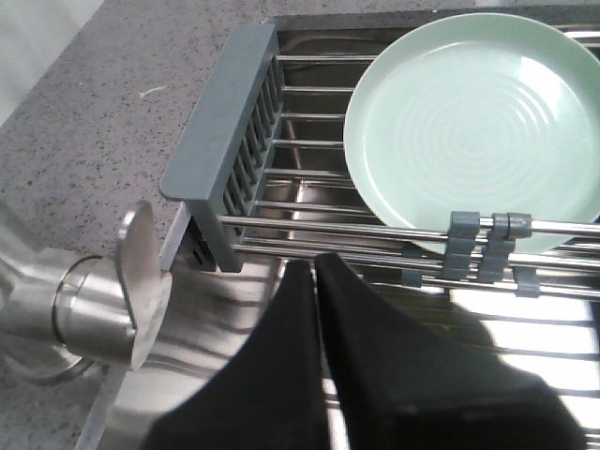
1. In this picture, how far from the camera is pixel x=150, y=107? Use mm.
385 mm from the camera.
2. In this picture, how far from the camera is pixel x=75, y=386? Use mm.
222 mm from the camera.
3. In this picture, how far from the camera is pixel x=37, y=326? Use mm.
194 mm from the camera.
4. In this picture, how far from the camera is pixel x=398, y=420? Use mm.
49 mm from the camera.
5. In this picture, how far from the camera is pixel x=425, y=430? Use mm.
48 mm from the camera.
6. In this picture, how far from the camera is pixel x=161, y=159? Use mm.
340 mm from the camera.
